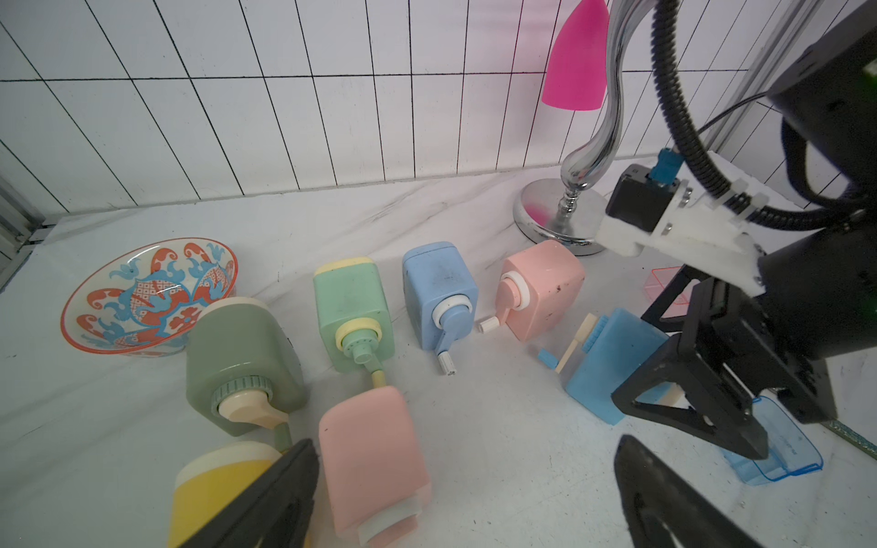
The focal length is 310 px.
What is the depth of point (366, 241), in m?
0.389
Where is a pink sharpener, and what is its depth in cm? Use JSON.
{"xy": [379, 484], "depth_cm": 16.3}
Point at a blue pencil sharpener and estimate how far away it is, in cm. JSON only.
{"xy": [440, 288], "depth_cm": 25.0}
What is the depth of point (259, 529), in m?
0.070
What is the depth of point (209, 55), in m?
0.345
